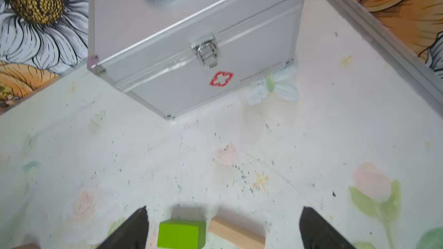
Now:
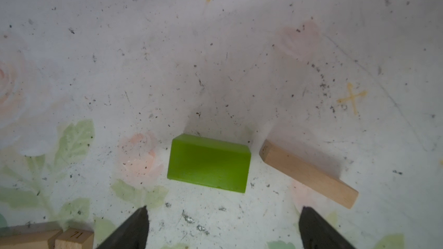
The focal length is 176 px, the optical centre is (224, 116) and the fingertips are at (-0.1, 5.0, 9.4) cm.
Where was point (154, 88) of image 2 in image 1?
[156, 193]
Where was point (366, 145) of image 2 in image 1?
[277, 211]
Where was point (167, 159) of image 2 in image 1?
[157, 235]
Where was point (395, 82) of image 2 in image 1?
[284, 168]
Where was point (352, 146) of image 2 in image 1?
[268, 213]
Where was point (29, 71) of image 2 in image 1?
[99, 193]
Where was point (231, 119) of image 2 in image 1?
[196, 205]
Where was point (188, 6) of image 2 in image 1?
[172, 147]
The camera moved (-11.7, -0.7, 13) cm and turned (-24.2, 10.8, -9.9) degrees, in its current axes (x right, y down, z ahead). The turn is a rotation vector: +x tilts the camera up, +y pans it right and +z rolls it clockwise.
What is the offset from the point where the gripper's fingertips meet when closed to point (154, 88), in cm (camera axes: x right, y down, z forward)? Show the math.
Same point in image 1: (156, 193)
Lens distortion: small
Corrected for the turn = (156, 193) rotated by (24.2, -10.8, 9.9) degrees = (115, 102)
Shift in x = 115 - 154 = -39 px
Pixels from centre = 115 - 224 = -109 px
Depth = (focal length * move right - pixels from centre * move ahead) / shift = (176 * (-11.7) - (-109) * 13) / (-39) = (-2059.2 - (-1417)) / (-39) = -642.2 / (-39) = 16.5 cm
Right of the camera = (x - centre x) * depth / focal length = (154 - 224) * 16.5 / 176 = -6.6 cm
Down from the camera = (y - centre y) * depth / focal length = (88 - 116) * 16.5 / 176 = -2.6 cm
Offset = (right, down, depth) - fingertips = (-6.6, -2.6, 16.5) - (-0.1, 5.0, 9.4) = (-6.5, -7.6, 7.1) cm
Would closing now pinch that exact spot? no
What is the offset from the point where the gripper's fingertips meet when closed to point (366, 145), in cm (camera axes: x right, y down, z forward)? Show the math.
Same point in image 1: (277, 211)
Lens distortion: small
Corrected for the turn = (277, 211) rotated by (24.2, -10.8, 9.9) degrees = (229, 131)
Shift in x = 229 - 366 = -137 px
Pixels from centre = 229 - 224 = 5 px
Depth = (focal length * move right - pixels from centre * move ahead) / shift = (176 * (-11.7) - 5 * 13) / (-137) = (-2059.2 - 65) / (-137) = -2124.2 / (-137) = 15.5 cm
Right of the camera ~ 12.5 cm
Down from the camera ~ 2.4 cm
Offset = (right, down, depth) - fingertips = (12.5, 2.4, 15.5) - (-0.1, 5.0, 9.4) = (12.6, -2.6, 6.1) cm
Would closing now pinch that exact spot? no
